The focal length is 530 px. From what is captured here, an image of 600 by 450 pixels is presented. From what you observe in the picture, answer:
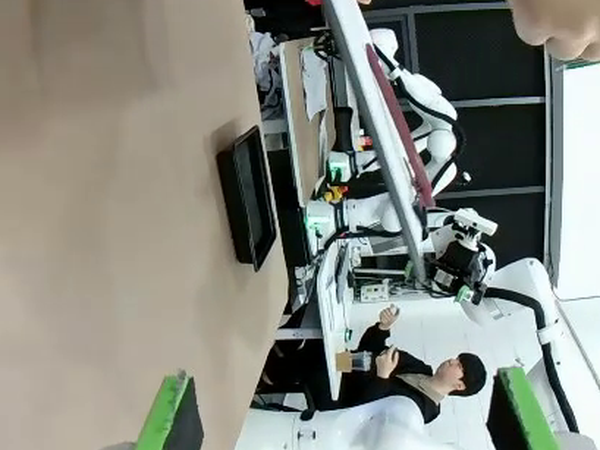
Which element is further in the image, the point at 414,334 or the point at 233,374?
the point at 414,334

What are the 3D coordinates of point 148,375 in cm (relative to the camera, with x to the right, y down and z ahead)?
(-14.2, 13.9, 47.0)

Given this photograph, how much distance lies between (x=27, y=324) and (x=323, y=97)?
222.1cm

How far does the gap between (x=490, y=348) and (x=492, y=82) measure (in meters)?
2.296

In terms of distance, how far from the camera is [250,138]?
797 mm

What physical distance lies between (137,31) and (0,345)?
1.094 ft

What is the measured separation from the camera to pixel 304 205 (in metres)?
1.939

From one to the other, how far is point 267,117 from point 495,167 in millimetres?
3293

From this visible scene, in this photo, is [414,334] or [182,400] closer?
[182,400]

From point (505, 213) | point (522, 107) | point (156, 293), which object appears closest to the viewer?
point (156, 293)

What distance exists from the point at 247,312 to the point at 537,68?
14.120 feet

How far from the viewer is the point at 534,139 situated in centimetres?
444.2

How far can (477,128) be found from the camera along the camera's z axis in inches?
177.67

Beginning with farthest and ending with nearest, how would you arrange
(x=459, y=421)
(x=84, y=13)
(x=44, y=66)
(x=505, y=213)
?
(x=505, y=213) → (x=459, y=421) → (x=84, y=13) → (x=44, y=66)

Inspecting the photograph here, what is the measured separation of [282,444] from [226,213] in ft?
1.575

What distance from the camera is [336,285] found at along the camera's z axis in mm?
2348

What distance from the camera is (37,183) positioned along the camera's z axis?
33.7cm

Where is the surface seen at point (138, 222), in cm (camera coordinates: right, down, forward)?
(-15.1, -0.3, 48.3)

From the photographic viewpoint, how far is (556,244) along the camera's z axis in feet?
15.058

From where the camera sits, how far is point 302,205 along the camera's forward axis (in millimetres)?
1905

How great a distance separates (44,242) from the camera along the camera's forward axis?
1.123ft

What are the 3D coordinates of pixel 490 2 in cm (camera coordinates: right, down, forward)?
(158.9, -191.7, 405.7)

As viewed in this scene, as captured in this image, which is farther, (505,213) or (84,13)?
(505,213)
